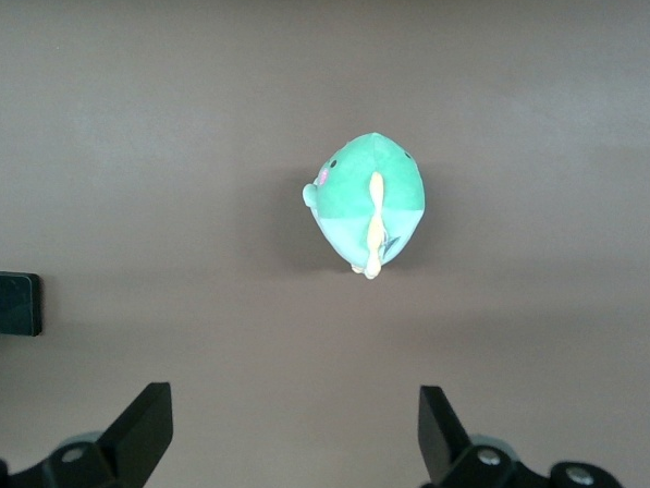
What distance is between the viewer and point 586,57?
0.512m

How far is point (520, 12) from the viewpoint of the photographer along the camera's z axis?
1.662ft

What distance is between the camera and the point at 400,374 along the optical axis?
0.572 meters

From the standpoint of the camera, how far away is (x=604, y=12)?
1.656 feet

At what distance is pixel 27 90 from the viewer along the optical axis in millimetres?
531

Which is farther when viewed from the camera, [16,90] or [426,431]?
[16,90]

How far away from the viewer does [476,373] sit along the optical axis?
56.9 centimetres

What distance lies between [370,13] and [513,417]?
0.564 meters

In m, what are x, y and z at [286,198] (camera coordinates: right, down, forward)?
(-0.049, -0.058, 0.543)

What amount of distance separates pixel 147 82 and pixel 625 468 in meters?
0.826

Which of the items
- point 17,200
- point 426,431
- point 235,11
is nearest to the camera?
point 426,431

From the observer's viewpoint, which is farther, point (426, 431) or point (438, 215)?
point (438, 215)

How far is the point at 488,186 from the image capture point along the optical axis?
1.757 feet

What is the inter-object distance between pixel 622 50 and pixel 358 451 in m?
0.622

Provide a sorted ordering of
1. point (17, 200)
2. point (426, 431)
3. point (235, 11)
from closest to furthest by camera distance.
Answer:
point (426, 431) → point (235, 11) → point (17, 200)

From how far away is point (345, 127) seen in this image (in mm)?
530

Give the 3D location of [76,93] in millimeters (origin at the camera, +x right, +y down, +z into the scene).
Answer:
(-315, -191, 530)

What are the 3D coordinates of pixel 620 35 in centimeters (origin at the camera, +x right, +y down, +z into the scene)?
(36.1, -25.5, 50.8)

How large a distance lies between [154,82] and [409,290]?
421 mm

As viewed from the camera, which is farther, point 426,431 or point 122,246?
point 122,246

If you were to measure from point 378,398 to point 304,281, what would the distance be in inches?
7.55

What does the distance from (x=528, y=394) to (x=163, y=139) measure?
1.944 feet

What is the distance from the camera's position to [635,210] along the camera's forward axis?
53.5 cm
